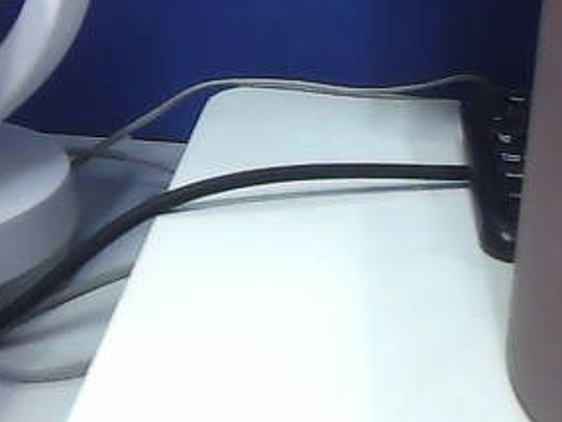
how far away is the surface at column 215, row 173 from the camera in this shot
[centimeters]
about 48.0 cm
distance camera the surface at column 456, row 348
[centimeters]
about 33.1 cm
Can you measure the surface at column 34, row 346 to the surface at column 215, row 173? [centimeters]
about 12.7 cm
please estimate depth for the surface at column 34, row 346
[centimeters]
about 42.7 cm
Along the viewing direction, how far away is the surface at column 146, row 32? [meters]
about 0.642 m
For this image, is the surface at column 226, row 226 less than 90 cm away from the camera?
yes
